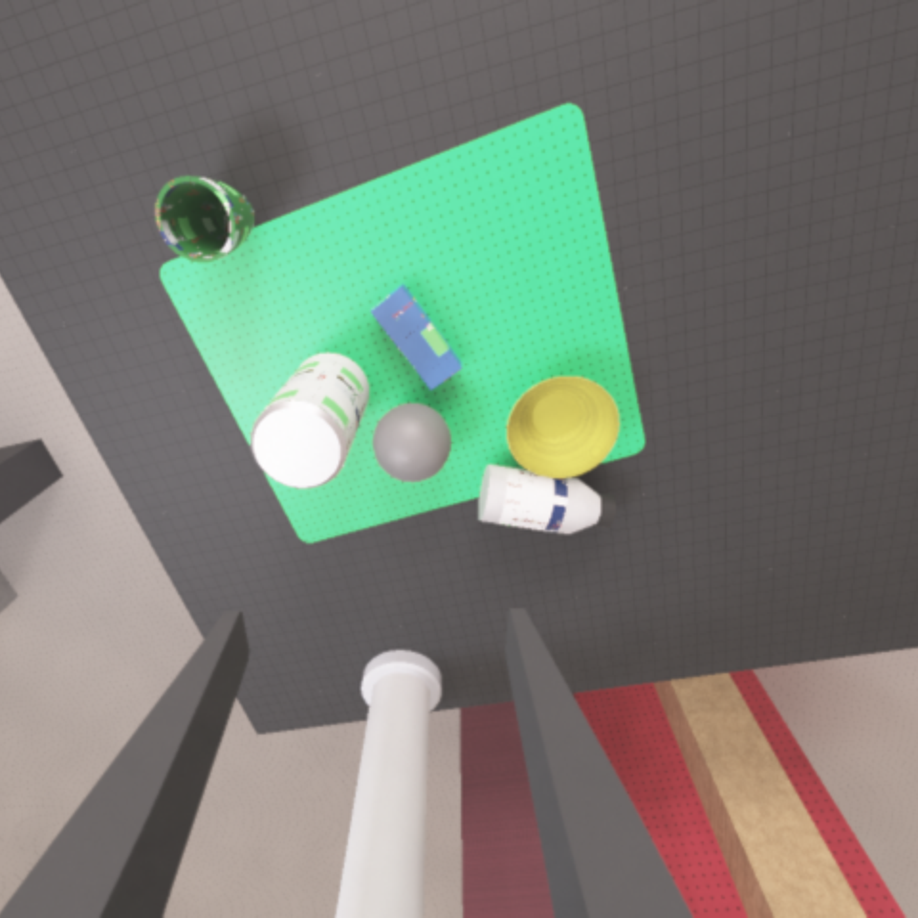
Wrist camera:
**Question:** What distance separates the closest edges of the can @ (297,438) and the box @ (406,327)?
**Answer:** 4.0 centimetres

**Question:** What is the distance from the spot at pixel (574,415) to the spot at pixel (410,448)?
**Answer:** 15.2 centimetres

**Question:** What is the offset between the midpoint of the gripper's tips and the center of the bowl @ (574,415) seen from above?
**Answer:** 13.5 centimetres

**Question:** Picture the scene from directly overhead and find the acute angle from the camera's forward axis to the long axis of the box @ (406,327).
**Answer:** 34°

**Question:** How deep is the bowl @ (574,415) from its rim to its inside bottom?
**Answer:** 3.0 centimetres

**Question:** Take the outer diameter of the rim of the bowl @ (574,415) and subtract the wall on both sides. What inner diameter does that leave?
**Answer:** 8.9 centimetres

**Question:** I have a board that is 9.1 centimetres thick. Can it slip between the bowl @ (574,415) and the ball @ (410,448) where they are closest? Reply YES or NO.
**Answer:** NO

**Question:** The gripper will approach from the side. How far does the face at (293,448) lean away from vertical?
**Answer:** 90°

